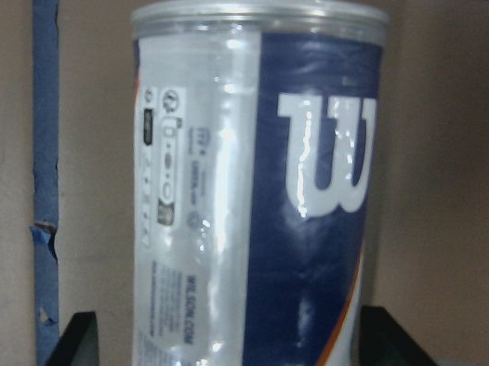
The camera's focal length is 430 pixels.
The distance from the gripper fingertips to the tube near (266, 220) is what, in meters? Distance is 0.069 m.
